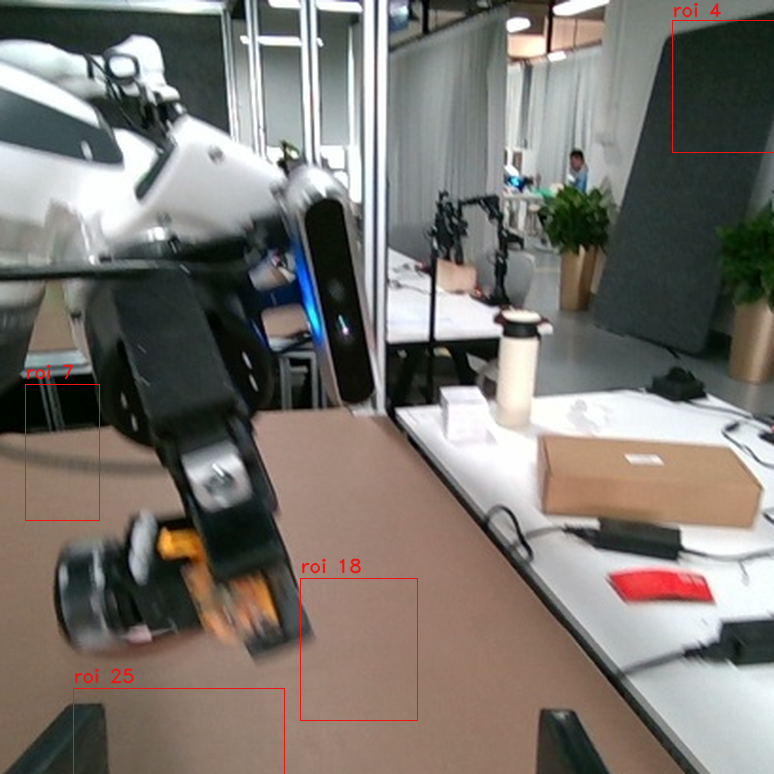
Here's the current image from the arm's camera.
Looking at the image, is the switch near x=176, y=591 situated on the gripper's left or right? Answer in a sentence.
To grasp the switch near x=176, y=591, the jaws have to slide left.
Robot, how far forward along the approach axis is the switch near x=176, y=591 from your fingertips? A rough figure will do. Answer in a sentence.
Depth-wise, along the approach, the switch near x=176, y=591 lies in front of the fingers by 17 centimeters.
